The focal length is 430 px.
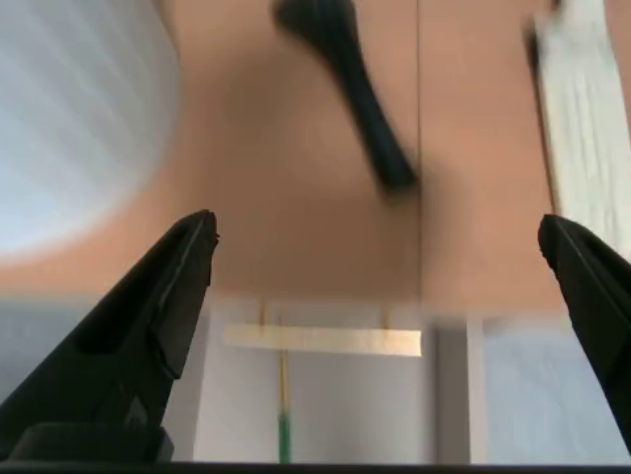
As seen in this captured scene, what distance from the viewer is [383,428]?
1.918ft

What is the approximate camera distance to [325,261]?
0.764 feet

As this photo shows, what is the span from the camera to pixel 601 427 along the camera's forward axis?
3.016 feet

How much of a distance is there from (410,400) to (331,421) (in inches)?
4.46

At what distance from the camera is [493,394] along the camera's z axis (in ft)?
3.087

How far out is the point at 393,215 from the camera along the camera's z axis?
241 mm

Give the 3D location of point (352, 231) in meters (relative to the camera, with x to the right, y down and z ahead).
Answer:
(0.021, -0.003, 0.238)

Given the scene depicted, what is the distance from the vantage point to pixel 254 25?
0.950 feet

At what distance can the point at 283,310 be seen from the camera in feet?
0.737

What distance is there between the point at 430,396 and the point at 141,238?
49.2 centimetres

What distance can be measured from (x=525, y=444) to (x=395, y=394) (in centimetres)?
53.3

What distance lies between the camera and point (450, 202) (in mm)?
244

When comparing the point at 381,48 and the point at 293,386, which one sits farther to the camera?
the point at 293,386

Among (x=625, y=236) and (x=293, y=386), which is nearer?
(x=625, y=236)

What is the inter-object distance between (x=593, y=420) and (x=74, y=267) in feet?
3.605

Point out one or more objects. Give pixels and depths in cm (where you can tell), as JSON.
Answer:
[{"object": "knife", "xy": [588, 125], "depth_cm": 25.3}, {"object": "spoon", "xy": [350, 90], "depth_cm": 26.7}, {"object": "holder", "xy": [37, 119]}]

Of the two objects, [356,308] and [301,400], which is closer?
[356,308]

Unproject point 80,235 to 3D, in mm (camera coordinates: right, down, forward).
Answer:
(-125, -1, 240)
